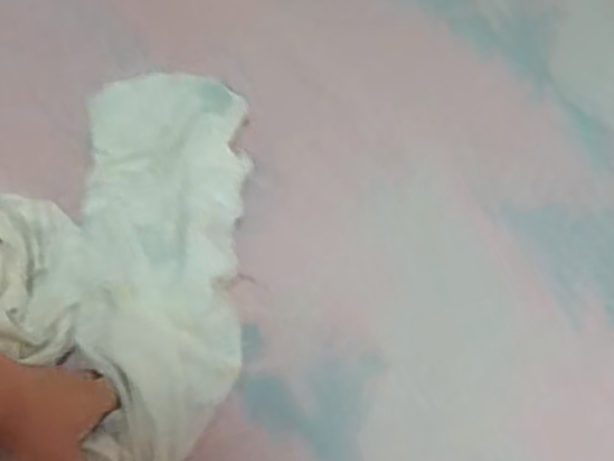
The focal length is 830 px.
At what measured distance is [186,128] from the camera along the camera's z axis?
2.297 feet

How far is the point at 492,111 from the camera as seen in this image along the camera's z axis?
72.4 cm

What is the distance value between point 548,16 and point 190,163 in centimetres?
36.3

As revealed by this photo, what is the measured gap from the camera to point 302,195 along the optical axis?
0.699 m

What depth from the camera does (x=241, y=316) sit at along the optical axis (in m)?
0.642

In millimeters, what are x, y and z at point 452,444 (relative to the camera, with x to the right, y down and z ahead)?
(107, 158, 603)

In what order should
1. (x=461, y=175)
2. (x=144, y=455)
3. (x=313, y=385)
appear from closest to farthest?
1. (x=144, y=455)
2. (x=313, y=385)
3. (x=461, y=175)

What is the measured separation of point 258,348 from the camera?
626mm

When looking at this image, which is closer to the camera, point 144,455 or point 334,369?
point 144,455

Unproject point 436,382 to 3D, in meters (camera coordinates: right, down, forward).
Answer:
(0.098, 0.115, 0.624)

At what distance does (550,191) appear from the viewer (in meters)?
0.693

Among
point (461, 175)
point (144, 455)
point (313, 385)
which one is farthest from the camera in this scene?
point (461, 175)

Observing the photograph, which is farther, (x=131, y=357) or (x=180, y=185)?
(x=180, y=185)

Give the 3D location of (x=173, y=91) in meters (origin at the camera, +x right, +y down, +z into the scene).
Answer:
(-0.115, -0.120, 0.720)

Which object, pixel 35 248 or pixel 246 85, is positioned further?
pixel 246 85

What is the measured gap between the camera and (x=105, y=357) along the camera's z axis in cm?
57.8

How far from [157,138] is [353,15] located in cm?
22.0

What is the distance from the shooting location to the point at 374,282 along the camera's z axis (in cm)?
65.4

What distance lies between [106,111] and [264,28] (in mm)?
165

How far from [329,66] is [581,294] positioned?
291mm

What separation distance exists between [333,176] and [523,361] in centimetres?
21.8

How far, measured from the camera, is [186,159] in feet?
2.223

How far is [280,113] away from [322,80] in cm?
4.9
